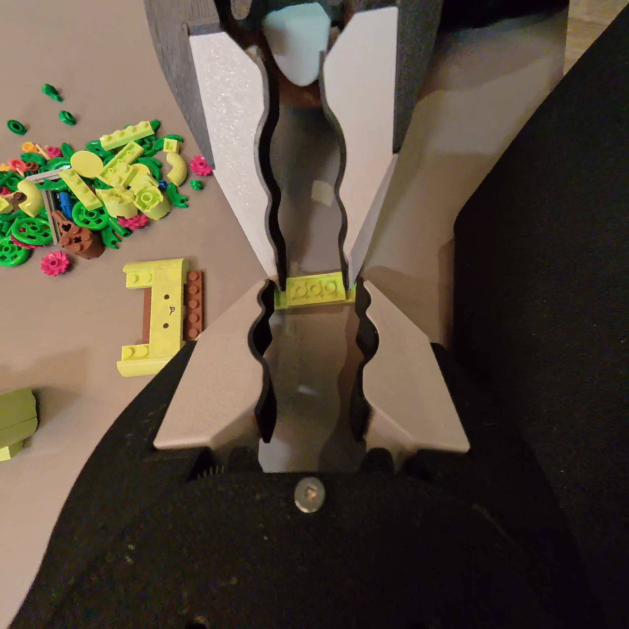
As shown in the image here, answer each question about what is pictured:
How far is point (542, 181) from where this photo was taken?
11.0cm

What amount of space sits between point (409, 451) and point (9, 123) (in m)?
0.283

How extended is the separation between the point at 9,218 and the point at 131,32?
159mm

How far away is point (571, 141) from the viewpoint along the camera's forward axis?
104 mm

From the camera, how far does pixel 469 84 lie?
0.183 metres

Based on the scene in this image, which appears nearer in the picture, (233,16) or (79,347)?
(233,16)

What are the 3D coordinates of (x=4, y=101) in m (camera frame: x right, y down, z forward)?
(-0.208, -0.143, 0.177)

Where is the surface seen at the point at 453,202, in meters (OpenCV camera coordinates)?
(0.087, -0.070, 0.165)

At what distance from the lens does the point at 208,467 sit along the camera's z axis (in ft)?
0.204

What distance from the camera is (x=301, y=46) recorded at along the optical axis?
107mm

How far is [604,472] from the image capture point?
0.262 feet

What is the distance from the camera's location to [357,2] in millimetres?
84

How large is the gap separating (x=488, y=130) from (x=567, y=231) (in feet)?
0.396

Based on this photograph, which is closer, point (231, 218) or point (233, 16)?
point (233, 16)

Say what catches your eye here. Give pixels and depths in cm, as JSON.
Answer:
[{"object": "plain tan tabletop", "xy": [85, 61], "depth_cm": 18.4}, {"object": "dark black mass", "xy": [551, 272], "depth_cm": 10.0}]

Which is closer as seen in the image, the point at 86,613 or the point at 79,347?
the point at 86,613

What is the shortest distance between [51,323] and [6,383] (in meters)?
0.037

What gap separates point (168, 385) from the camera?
7.7cm
